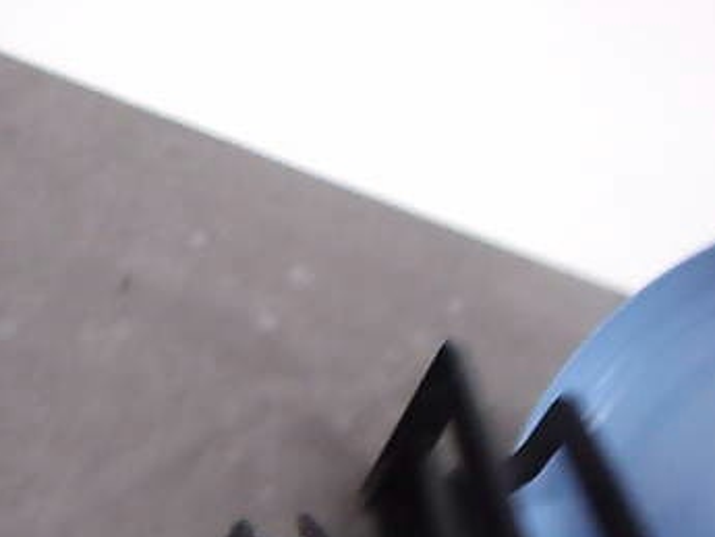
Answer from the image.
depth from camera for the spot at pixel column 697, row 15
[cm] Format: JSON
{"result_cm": 70.7}
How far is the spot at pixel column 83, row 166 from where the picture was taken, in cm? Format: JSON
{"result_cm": 57.7}
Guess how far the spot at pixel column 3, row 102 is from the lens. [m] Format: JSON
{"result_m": 0.614}
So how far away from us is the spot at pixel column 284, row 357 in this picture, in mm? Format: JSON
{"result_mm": 472}
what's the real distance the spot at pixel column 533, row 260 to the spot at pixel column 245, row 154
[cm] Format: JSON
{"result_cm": 24.6}
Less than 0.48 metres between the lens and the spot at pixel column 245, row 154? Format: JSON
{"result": false}
